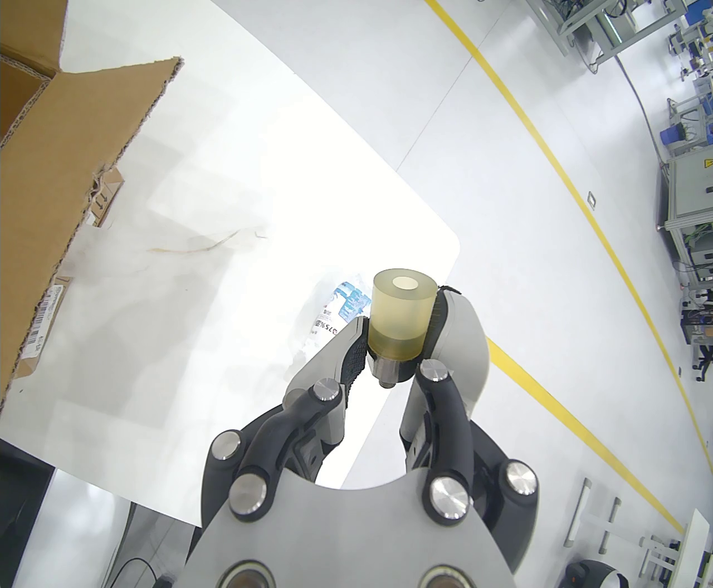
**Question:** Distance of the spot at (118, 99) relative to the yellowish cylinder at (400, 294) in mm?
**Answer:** 189

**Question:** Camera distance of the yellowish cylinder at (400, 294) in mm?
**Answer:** 99

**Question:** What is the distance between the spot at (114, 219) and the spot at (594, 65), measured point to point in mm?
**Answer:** 4231

